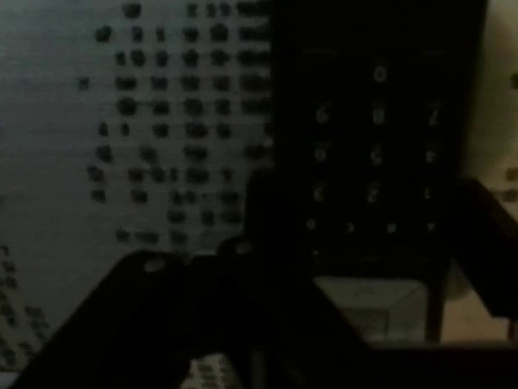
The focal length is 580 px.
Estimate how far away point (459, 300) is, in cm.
16.8
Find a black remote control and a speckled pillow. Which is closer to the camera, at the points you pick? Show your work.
Black remote control: pixel (377, 24), depth ~ 13.0 cm
Speckled pillow: pixel (12, 81), depth ~ 17.0 cm
Depths: 13.0 < 17.0
Answer: black remote control
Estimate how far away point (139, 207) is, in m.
0.17
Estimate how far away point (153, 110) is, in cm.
16.5
